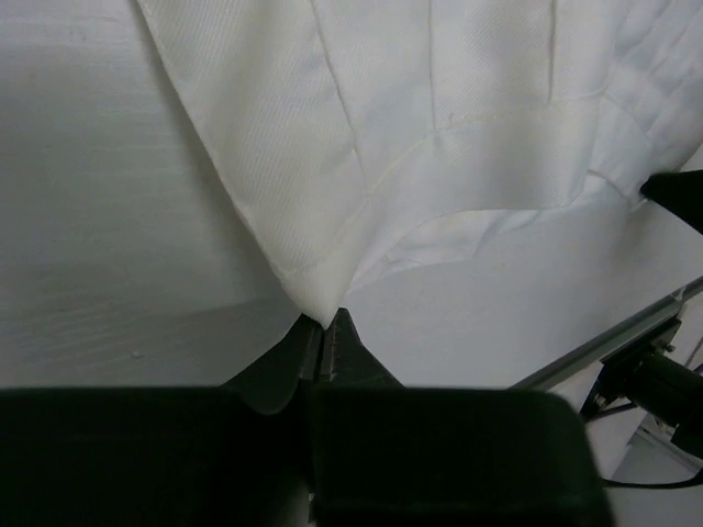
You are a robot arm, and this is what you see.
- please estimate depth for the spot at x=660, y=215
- Its depth is about 12.5 inches.
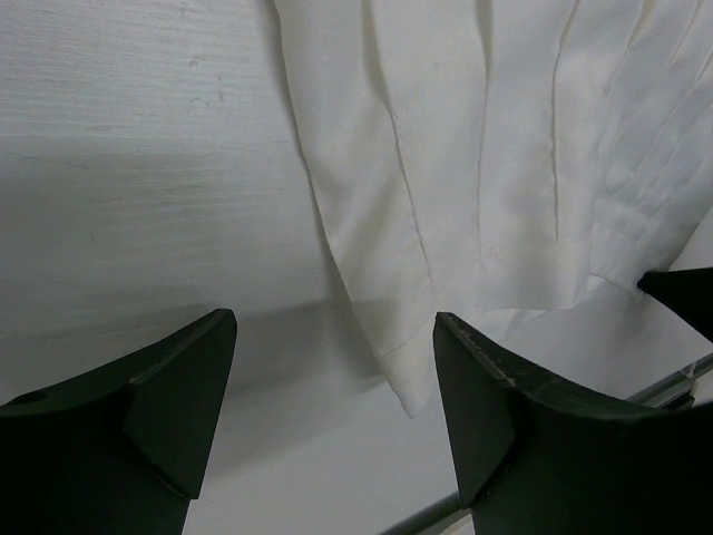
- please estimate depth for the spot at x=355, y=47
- Its depth is about 5.3 inches.
